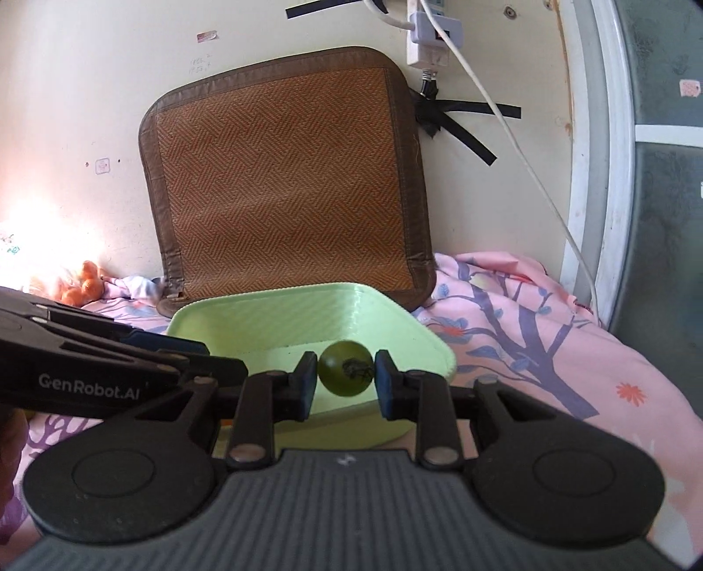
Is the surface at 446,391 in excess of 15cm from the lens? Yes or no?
no
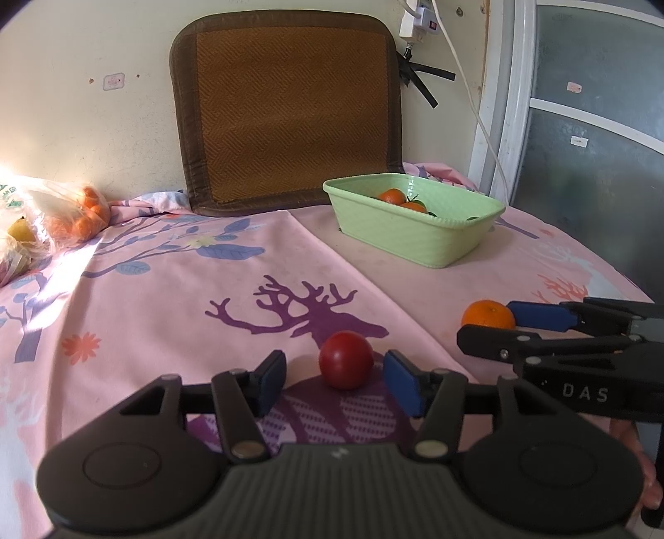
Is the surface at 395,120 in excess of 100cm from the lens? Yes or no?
no
